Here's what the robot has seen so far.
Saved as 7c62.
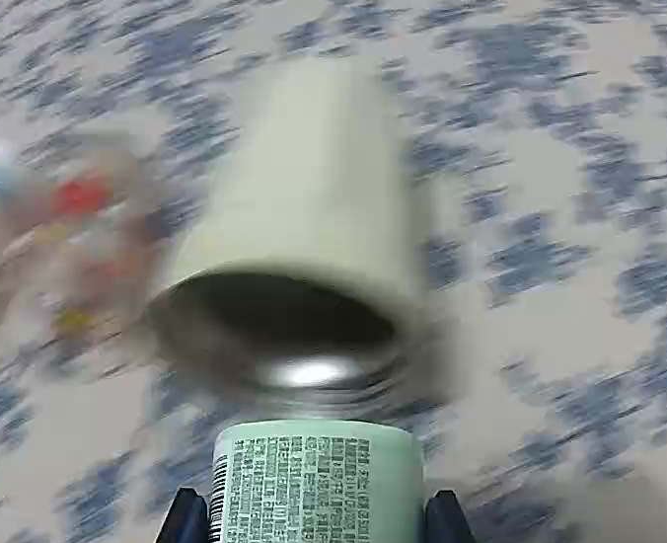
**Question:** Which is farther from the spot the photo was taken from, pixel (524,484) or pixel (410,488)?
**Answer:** pixel (524,484)

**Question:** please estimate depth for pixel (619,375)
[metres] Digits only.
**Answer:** 0.220

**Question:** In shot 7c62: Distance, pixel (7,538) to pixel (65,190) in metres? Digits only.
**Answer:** 0.150

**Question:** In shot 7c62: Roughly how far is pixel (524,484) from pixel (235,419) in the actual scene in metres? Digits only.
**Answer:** 0.113

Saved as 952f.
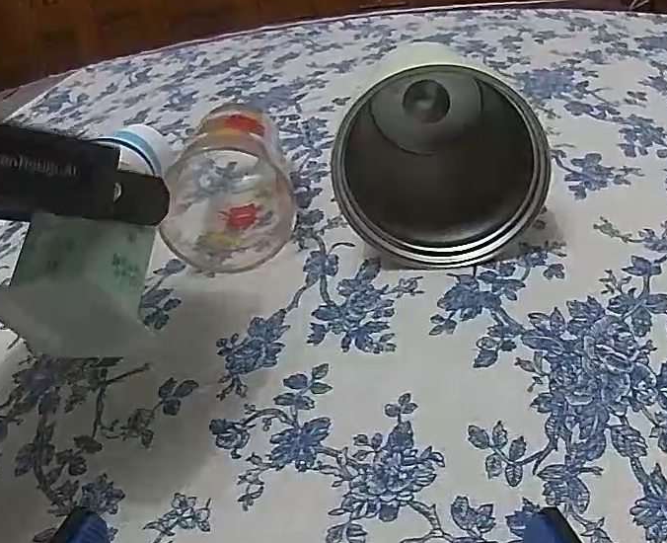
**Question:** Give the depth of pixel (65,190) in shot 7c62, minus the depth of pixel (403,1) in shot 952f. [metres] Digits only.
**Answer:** -1.044

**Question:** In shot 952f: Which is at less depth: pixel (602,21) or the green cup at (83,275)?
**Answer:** green cup at (83,275)

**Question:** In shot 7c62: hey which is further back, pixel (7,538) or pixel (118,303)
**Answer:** pixel (118,303)

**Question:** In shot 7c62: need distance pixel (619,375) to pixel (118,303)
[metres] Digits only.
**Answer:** 0.220

